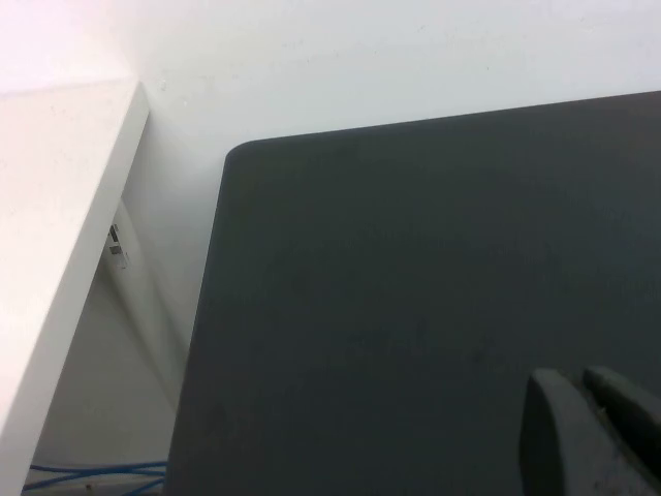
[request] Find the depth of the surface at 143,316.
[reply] 715 millimetres
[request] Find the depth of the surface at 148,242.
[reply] 723 millimetres
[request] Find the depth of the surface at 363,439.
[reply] 379 millimetres
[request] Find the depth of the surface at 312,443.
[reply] 380 millimetres
